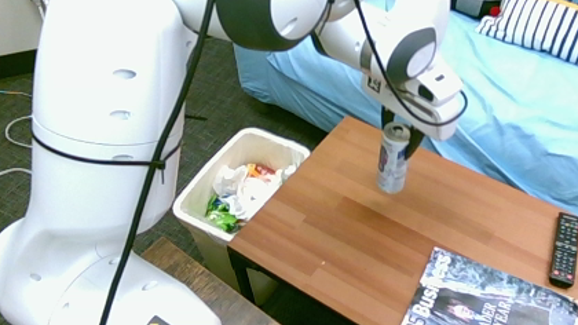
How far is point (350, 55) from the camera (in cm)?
79.9
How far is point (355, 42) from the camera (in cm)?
78.1
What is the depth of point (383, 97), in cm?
98.2
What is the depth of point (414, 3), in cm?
77.8
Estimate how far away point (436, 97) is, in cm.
85.9
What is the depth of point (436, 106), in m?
0.876
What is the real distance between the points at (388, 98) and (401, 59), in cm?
21.2
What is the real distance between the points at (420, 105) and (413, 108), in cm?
1.7
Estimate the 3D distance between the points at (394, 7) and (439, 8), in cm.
7.9
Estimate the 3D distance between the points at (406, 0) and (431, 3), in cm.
4.0
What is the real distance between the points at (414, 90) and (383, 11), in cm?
15.6
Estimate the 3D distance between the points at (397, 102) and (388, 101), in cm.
2.1
